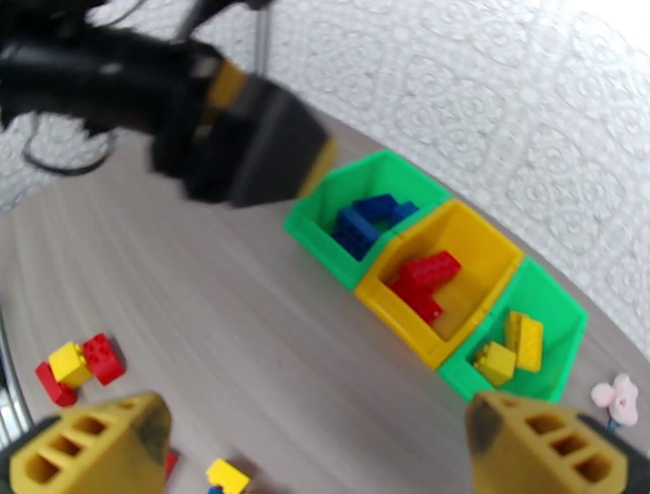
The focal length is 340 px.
### To drag the small yellow lego located at (495, 361) away from the red lego located at (105, 364), should I pull it leftward in the picture?
no

### From the camera's view, to which side is the gripper displaced from the red lego located at (105, 364), left or right?
right

### A tight bounding box around the yellow brick located at (71, 371) must grow to also include the small yellow lego located at (495, 361). Which side edge has to be pushed outward, the left or right one?
right

### Cutting the print down the middle and keeping only the left piece, would you still have most of the yellow bin located at (454, 228)?
no

### Measuring sideways from the yellow brick located at (71, 371), which edge of the frame, right or left, could a ruler reach in the shortest distance?
left

